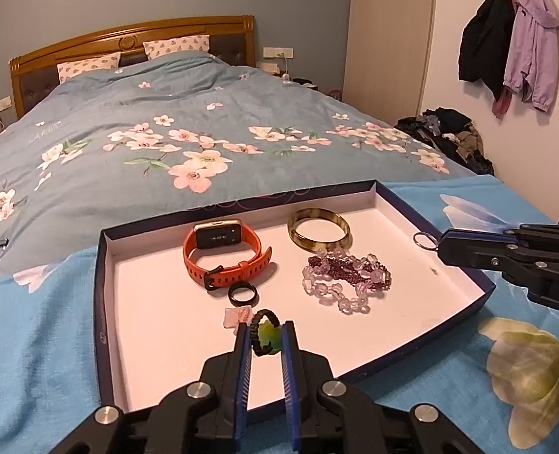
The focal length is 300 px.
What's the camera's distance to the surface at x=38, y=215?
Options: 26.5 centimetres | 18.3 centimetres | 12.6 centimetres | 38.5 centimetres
38.5 centimetres
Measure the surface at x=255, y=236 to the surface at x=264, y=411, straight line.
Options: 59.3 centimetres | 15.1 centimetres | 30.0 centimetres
15.1 centimetres
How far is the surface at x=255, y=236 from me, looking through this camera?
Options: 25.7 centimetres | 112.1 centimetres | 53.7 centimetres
25.7 centimetres
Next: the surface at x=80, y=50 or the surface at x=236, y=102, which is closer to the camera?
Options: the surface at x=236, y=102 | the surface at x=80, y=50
the surface at x=236, y=102
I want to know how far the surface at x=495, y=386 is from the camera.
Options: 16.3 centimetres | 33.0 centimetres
16.3 centimetres
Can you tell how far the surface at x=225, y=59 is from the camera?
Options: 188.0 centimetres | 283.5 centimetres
188.0 centimetres
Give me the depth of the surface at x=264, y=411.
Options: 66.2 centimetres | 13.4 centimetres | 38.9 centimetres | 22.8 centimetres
13.4 centimetres
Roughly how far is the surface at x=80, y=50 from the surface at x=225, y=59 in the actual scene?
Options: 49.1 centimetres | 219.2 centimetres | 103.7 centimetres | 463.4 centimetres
103.7 centimetres
